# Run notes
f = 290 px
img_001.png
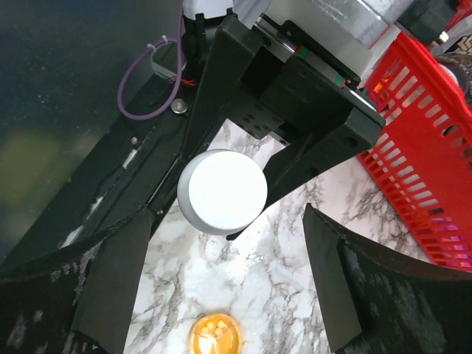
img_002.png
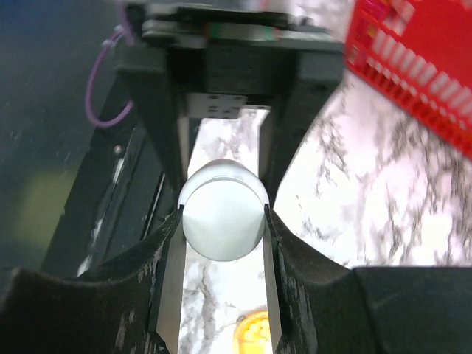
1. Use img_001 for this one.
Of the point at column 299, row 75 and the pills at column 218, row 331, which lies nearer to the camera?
The point at column 299, row 75 is closer.
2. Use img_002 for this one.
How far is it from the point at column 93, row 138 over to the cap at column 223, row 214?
~39.1 cm
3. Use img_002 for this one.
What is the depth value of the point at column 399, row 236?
Somewhere near 39.1 cm.
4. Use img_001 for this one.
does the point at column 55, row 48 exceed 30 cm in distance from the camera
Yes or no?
Yes
